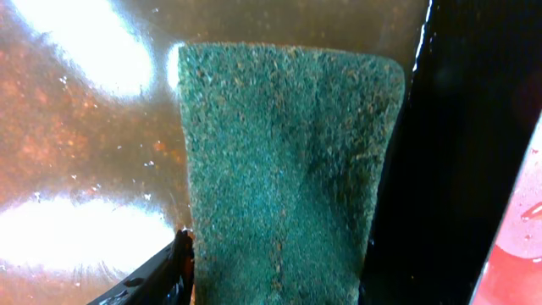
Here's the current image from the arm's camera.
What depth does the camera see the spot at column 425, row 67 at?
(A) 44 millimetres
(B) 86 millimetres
(B) 86 millimetres
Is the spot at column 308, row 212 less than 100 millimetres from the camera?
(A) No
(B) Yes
(B) Yes
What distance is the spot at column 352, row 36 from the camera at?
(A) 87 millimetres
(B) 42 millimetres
(A) 87 millimetres
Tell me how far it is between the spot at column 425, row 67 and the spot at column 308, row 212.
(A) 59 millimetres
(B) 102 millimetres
(A) 59 millimetres
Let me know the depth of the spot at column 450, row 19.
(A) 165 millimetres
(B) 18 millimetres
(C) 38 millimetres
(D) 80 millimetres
(D) 80 millimetres
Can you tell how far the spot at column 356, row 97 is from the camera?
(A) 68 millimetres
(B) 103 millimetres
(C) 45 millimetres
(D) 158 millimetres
(A) 68 millimetres
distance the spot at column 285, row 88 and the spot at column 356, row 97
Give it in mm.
18 millimetres
